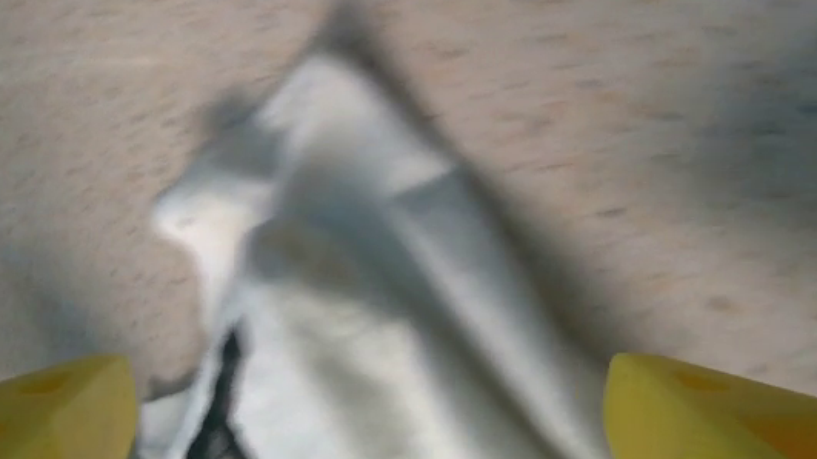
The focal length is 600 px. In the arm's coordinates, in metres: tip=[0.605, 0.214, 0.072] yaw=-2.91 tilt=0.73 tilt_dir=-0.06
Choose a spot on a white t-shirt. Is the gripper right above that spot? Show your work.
White t-shirt: at (374, 291)
Spot straight below the gripper: (531, 263)
Gap right in the image ≈ -0.034 m
Gap up in the image ≈ -0.013 m
Image right, in the arm's axes = (cos(yaw), sin(yaw)) = (cos(-2.91), sin(-2.91)) = (-0.973, -0.230)
Image up, in the arm's axes = (-sin(yaw), cos(yaw)) = (0.230, -0.973)
Move = gap right · image right + gap up · image up = -0.034 · (-0.973, -0.230) + (-0.013) · (0.230, -0.973) = (0.030, 0.020) m
Target = tip + move = (0.605, 0.214) + (0.030, 0.020) = (0.635, 0.234) m
Length of the move = √(0.030² + 0.020²) = 0.036 m
Lined up (within 0.02 m)? 0.036 ≥ 0.02, so no
